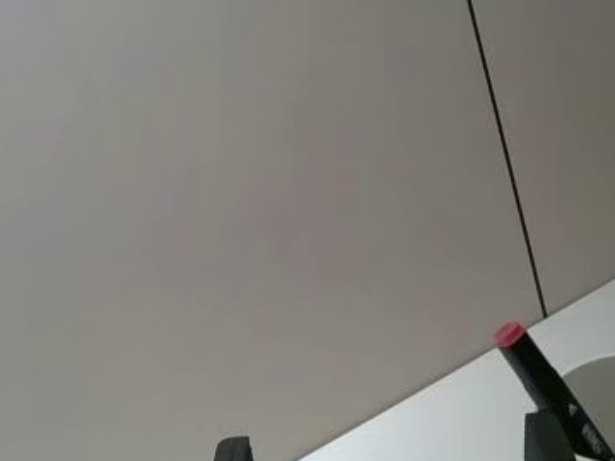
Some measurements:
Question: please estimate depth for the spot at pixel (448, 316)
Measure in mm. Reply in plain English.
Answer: About 565 mm from the camera.

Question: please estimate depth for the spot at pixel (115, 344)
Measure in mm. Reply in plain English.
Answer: About 459 mm from the camera.

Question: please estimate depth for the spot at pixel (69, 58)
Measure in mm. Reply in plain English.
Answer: About 424 mm from the camera.

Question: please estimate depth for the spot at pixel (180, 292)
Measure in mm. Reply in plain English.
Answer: About 472 mm from the camera.

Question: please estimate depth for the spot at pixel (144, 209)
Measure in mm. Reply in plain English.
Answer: About 455 mm from the camera.

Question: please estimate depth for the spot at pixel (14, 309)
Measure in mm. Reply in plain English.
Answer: About 432 mm from the camera.

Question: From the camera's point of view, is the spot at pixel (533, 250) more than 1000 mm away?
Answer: no

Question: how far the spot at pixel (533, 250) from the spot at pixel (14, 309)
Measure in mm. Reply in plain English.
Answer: Approximately 419 mm.

